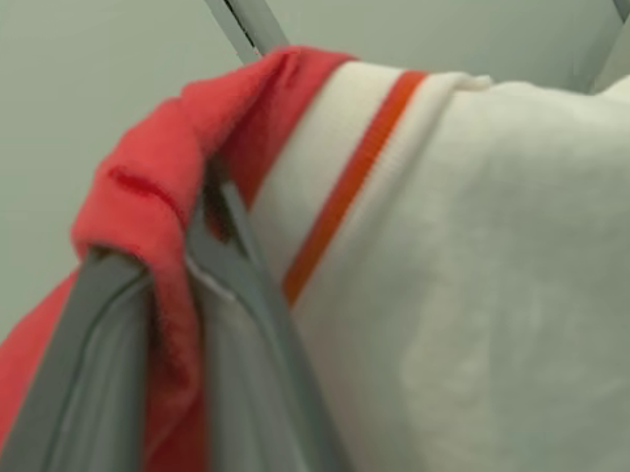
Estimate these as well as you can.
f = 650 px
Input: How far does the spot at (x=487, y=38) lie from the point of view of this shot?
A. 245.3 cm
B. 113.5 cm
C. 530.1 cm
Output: B
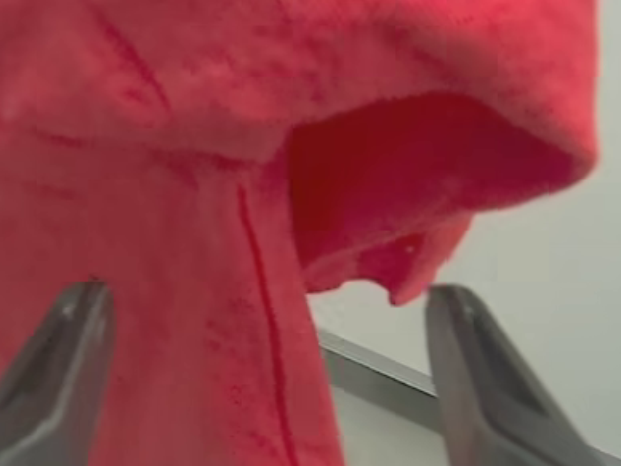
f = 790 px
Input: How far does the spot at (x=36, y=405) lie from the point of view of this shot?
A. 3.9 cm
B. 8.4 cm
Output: B
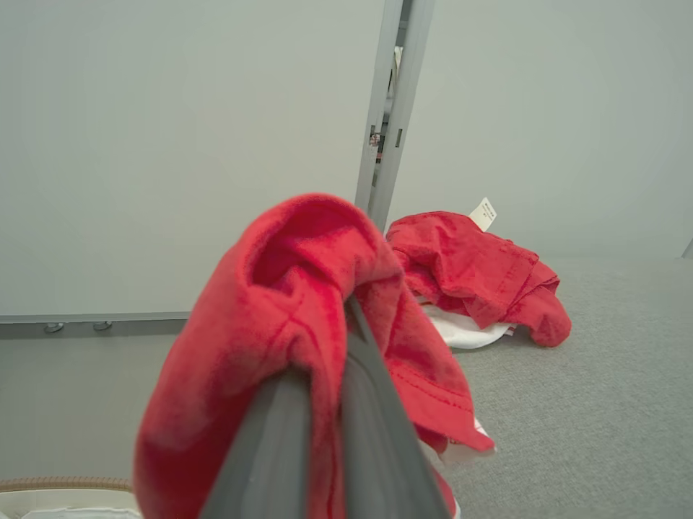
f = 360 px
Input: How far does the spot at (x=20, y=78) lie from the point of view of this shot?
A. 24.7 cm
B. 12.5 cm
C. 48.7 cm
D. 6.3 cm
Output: C
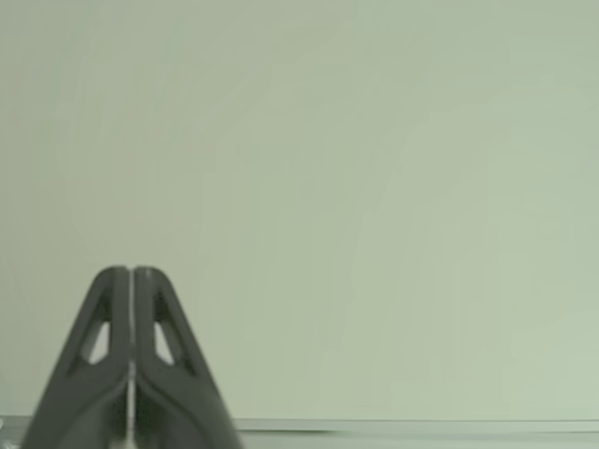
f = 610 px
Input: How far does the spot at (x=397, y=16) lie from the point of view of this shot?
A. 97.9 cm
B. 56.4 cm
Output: B
